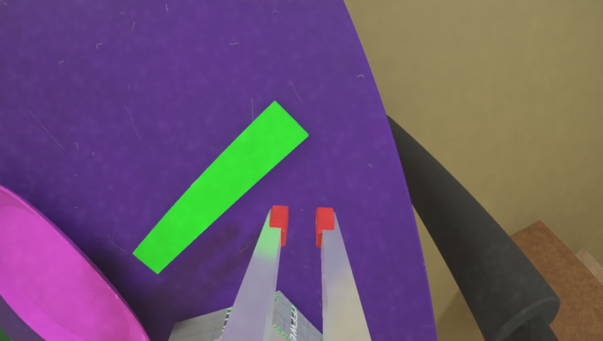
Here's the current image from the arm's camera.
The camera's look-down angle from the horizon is 66 deg.
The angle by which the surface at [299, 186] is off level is 0 deg.
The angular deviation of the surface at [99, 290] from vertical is 90 deg.
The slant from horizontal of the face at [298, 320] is 90 deg.
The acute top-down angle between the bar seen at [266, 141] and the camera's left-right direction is 43 deg.
